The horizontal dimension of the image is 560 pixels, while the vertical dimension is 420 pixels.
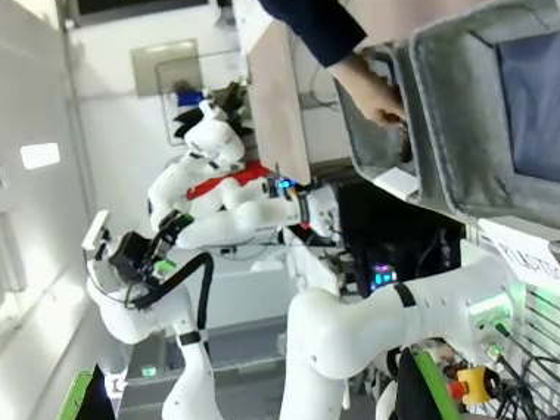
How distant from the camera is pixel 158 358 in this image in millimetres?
5399

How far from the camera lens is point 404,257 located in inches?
104.61

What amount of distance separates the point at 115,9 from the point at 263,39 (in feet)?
14.613

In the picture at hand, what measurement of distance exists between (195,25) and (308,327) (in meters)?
5.707

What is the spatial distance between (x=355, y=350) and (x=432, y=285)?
19.3 cm

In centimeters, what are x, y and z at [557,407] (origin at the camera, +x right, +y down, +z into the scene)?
(47.2, 31.9, 77.7)

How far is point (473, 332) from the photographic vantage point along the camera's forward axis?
91.7 cm

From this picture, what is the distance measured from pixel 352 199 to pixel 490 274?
101.6cm

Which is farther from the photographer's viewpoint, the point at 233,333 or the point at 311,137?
the point at 233,333

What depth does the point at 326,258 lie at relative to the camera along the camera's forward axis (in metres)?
2.282

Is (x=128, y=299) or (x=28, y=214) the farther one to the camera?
(x=28, y=214)

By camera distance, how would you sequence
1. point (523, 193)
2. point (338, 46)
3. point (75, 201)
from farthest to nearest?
point (75, 201)
point (338, 46)
point (523, 193)

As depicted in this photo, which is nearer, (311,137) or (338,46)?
(338,46)

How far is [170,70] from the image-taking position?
5983 millimetres

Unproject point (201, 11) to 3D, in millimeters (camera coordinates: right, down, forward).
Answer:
(-886, -2341, 5985)

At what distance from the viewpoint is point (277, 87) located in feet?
6.725

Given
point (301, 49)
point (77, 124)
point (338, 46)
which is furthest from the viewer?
point (77, 124)

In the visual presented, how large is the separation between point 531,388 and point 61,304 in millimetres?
3867

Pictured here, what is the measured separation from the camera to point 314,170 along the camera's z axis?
1991 mm

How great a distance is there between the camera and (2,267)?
2971 mm

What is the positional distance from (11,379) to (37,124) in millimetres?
2426

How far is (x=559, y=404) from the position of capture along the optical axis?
77.2 centimetres

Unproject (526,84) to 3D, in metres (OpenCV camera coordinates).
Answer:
(0.276, -0.142, 0.550)
